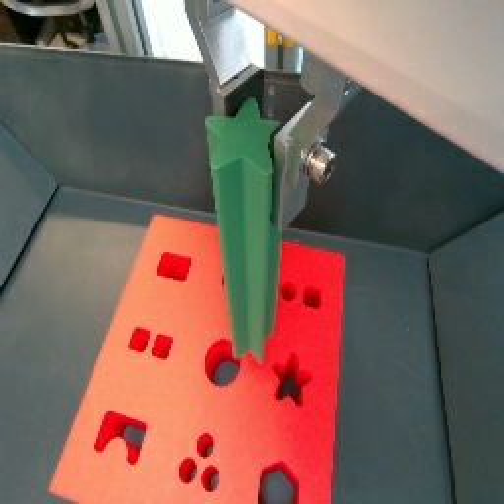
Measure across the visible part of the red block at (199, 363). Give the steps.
True size ~ 23.6 cm
Opposite edges: (98, 358), (338, 372)
Size in the image = sqrt((338 - 98)**2 + (372 - 358)**2) = 240 px
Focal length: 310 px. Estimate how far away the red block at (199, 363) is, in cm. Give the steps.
Distance = focal length * true size / size in the image = 310 * 23.6 / 240 = 30.5 cm
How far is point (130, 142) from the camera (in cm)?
40.2
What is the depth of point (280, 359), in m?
0.299
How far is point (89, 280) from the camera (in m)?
0.404
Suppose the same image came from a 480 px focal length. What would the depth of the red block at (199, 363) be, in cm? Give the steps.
Distance = focal length * true size / size in the image = 480 * 23.6 / 240 = 47.2 cm
